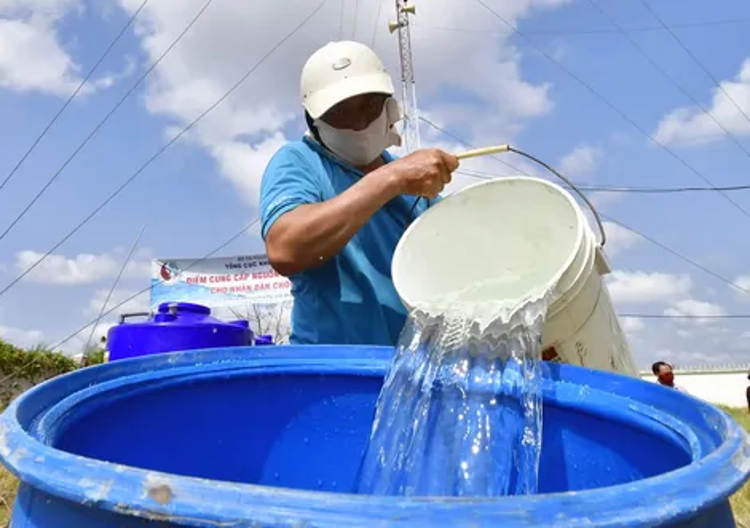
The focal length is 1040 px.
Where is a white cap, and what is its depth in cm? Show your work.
Pixel: (342, 75)
Endpoints: (300, 88), (382, 63)
Apparent span = √((382 − 300)² + (88 − 63)²) = 86 px
Actual span ≈ 17.7 cm
Depth = focal length × actual span / apparent span = 1040 × 17.7 / 86 = 214.0 cm
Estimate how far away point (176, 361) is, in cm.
177.1
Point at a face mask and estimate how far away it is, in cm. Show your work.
Pixel: (364, 137)
Endpoints: (329, 149), (401, 117)
Apparent span = √((401 − 329)² + (149 − 117)²) = 79 px
Actual span ≈ 16.9 cm
Depth = focal length × actual span / apparent span = 1040 × 16.9 / 79 = 222.5 cm
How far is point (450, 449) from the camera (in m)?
1.723
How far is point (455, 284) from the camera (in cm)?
197.4
